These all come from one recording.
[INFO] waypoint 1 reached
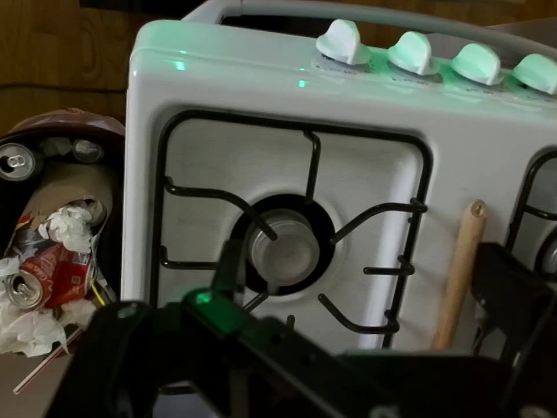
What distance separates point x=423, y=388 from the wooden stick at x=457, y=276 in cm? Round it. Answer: 34 centimeters
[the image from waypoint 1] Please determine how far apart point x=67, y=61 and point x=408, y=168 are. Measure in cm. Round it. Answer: 107 centimeters
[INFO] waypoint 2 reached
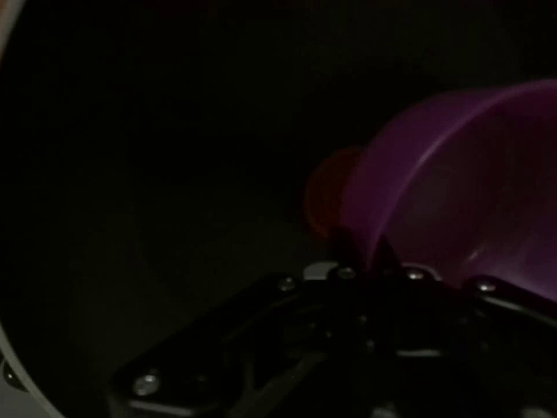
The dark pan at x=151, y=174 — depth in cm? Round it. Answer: 16 centimeters
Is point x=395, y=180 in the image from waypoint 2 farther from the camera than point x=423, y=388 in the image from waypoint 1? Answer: yes
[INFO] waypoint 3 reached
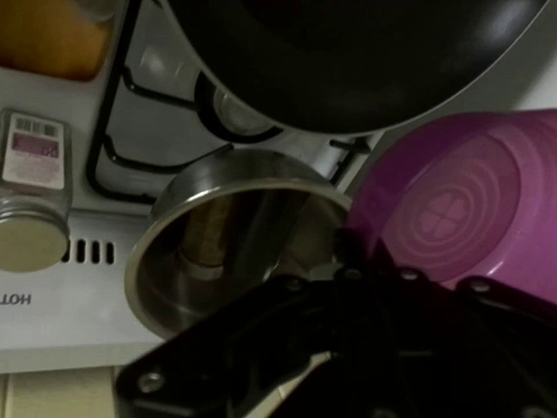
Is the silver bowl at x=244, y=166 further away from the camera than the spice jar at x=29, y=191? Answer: yes
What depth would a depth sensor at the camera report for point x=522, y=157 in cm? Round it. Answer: 18 centimeters
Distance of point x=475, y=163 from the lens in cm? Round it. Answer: 19 centimeters
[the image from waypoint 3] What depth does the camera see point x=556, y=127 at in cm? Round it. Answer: 17 centimeters
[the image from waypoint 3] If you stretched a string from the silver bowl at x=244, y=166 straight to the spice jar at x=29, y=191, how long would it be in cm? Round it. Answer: 12 centimeters
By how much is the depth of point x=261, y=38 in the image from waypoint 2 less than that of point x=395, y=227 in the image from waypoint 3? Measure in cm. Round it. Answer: 4 centimeters
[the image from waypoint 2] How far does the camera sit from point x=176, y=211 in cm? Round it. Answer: 17 centimeters
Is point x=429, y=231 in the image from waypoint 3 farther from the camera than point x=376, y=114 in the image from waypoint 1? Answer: no
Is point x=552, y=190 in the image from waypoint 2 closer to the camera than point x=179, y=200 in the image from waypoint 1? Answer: yes
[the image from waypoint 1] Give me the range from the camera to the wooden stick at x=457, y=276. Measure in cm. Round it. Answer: 40 centimeters
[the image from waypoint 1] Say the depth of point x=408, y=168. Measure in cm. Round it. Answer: 38 centimeters
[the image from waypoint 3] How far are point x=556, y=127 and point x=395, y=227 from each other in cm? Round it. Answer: 7 centimeters
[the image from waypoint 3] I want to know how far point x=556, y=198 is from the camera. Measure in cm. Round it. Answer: 19 centimeters
